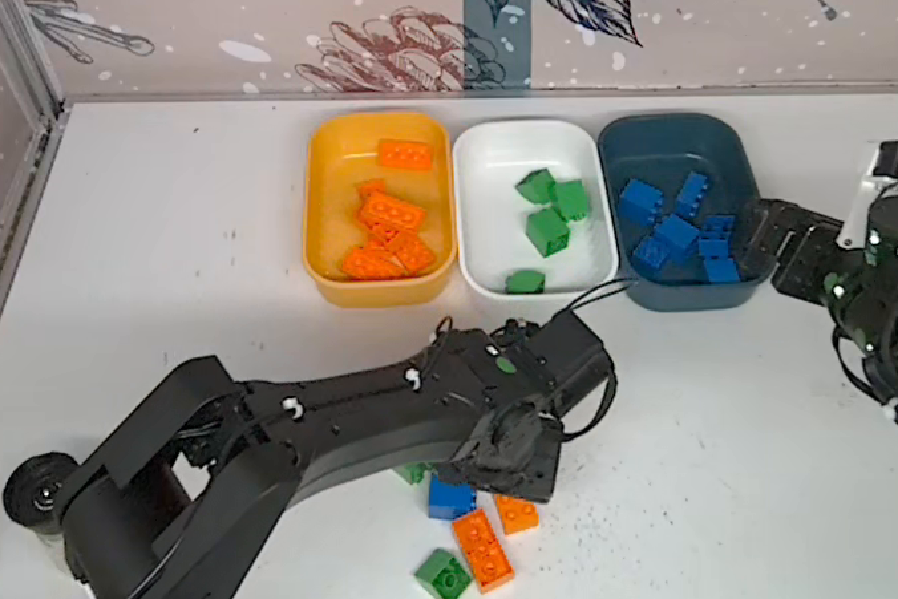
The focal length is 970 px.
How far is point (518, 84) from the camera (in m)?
1.271
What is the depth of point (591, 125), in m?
1.114
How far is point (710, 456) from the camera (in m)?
0.924
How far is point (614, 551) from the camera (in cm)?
86.9
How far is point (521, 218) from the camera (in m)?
1.098
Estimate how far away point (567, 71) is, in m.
1.251
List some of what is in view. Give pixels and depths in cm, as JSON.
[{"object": "green lego brick", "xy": [573, 197], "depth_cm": 108.7}, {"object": "green lego brick", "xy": [440, 566], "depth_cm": 83.9}, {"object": "blue held lego brick", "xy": [675, 254], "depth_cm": 105.4}, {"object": "orange lego brick", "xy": [373, 259], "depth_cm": 105.5}, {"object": "blue long lego brick", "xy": [694, 189], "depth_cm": 109.9}, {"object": "orange lego brick in bin", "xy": [393, 153], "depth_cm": 115.9}]
